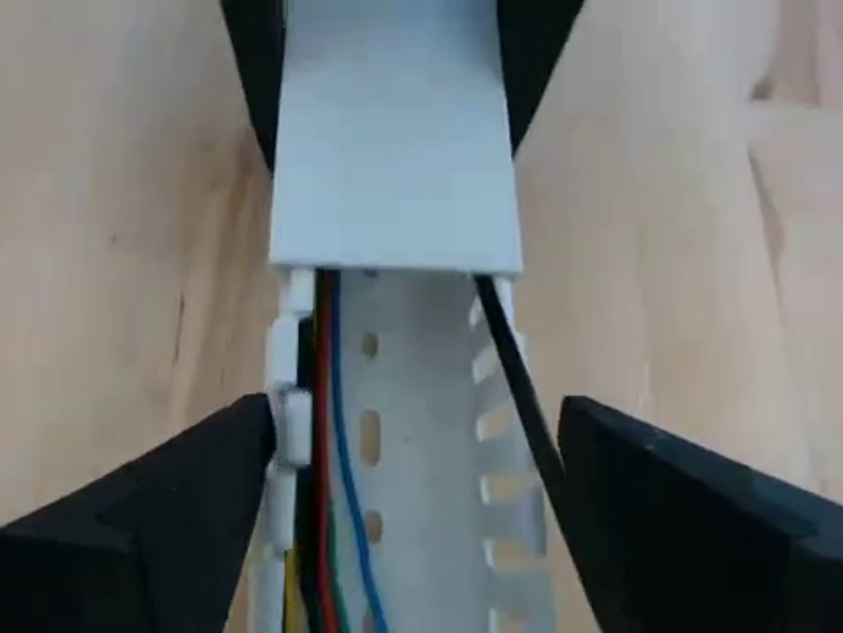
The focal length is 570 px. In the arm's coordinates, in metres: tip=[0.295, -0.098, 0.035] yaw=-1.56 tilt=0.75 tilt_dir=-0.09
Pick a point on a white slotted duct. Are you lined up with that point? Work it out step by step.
White slotted duct: at (438, 545)
Where the gripper would land if it went straight down: (376, 449)
Offset right in the image ≈ 0.014 m
Offset up in the image ≈ -0.021 m
Image right, in the arm's axes = (cos(yaw), sin(yaw)) = (cos(-1.56), sin(-1.56)) = (0.011, -1.000)
Image up, in the arm's axes = (-sin(yaw), cos(yaw)) = (1.000, 0.011)
Move = offset right × image right + offset up × image up = 0.014 × (0.011, -1.000) + (-0.021) × (1.000, 0.011) = (-0.021, -0.014) m
New position = tip + move = (0.295, -0.098) + (-0.021, -0.014) = (0.274, -0.112) m
Distance to move = √((-0.021)² + (-0.014)²) = 0.025 m
Lined up (within 0.02 m)? 0.025 ≥ 0.02, so no
